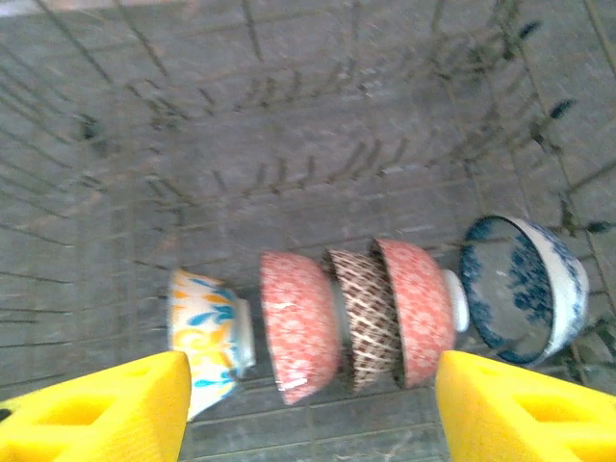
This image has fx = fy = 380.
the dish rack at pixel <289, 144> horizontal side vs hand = left
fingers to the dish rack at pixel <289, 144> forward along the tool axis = 37cm
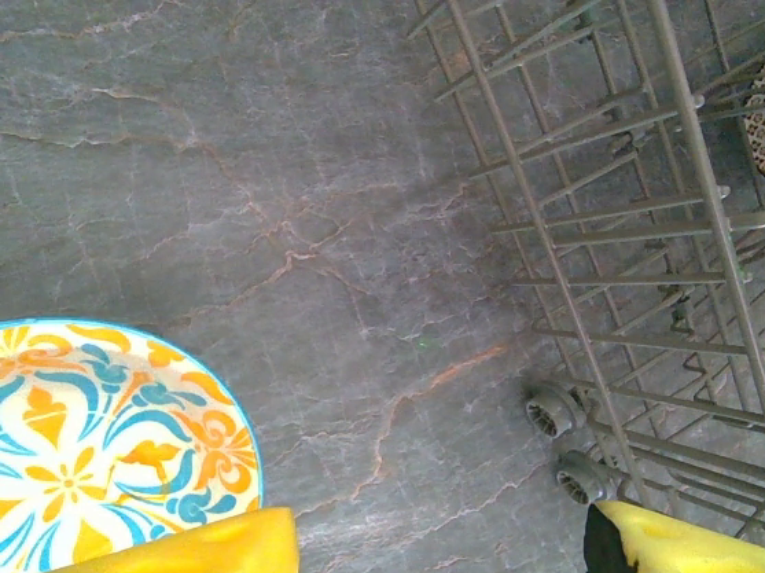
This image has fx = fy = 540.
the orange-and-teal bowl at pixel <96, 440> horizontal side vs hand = left
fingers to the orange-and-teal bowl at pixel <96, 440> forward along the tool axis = 10cm
